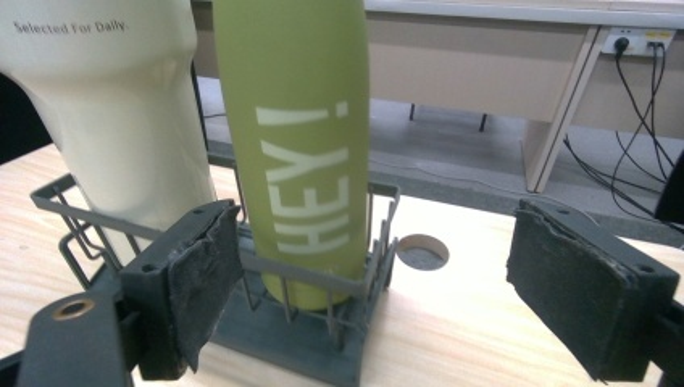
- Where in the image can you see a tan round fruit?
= Not visible
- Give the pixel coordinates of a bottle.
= <302, 152>
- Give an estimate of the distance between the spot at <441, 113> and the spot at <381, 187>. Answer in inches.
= 86.6
